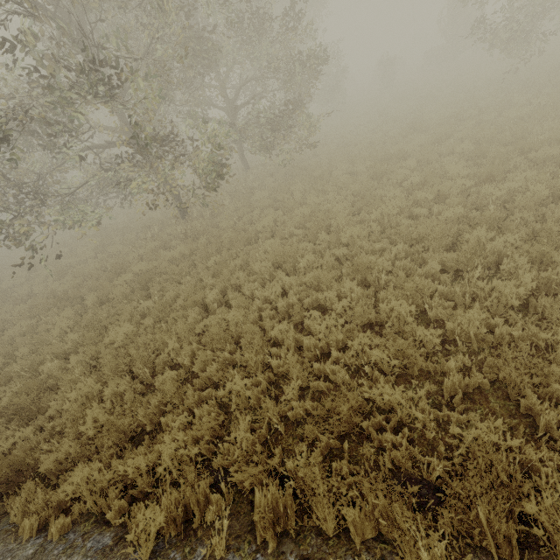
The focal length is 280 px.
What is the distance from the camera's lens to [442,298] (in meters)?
4.92

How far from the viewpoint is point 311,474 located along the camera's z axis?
3.18m

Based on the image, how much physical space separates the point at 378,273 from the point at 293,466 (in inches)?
154

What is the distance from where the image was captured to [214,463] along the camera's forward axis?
4090 millimetres

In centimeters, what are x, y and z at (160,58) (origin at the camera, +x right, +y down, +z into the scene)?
(-450, -836, 1055)

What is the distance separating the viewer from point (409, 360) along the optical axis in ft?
13.4

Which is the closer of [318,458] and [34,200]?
[318,458]

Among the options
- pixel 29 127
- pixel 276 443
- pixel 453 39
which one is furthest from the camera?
pixel 453 39

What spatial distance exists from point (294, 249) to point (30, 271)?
16.0m

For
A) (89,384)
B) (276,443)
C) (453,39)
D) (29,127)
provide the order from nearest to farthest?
(276,443), (89,384), (29,127), (453,39)

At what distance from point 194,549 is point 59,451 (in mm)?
3153

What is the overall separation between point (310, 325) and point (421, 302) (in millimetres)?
2104

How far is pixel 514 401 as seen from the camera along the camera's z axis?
3.57 meters

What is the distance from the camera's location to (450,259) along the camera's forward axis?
558 centimetres

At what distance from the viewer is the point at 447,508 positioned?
9.44ft

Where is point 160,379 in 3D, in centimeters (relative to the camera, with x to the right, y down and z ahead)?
(-236, 196, 553)

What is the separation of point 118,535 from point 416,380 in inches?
180

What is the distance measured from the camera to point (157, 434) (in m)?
4.86

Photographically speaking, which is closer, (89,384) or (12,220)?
(89,384)

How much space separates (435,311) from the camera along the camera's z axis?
4887 millimetres

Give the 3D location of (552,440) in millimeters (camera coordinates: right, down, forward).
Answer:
(3091, 1821, 3176)

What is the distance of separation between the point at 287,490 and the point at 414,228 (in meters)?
5.79

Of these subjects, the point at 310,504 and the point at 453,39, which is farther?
the point at 453,39
